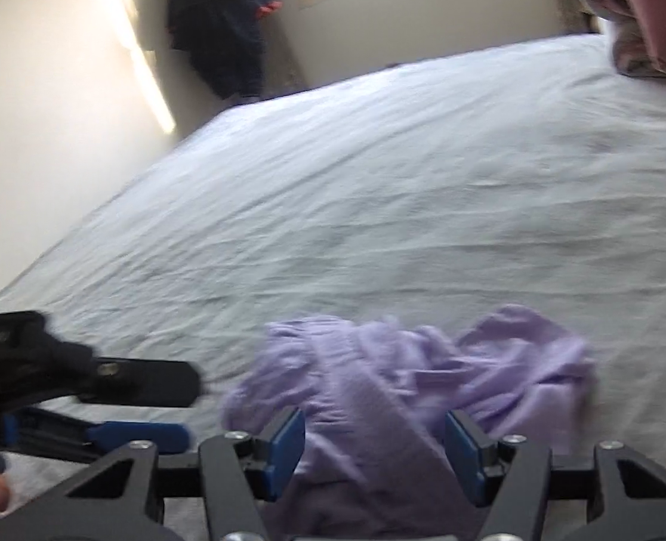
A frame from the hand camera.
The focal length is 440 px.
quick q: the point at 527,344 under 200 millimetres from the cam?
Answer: no
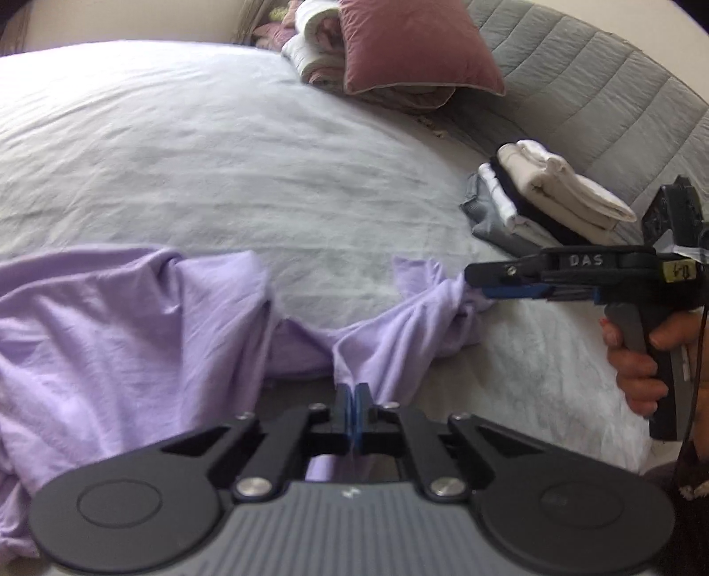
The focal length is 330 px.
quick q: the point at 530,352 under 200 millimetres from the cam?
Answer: no
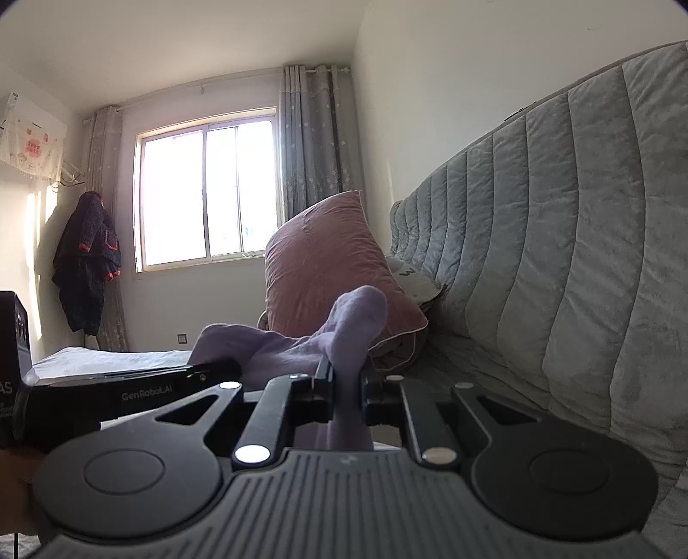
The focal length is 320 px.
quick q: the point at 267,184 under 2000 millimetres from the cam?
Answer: no
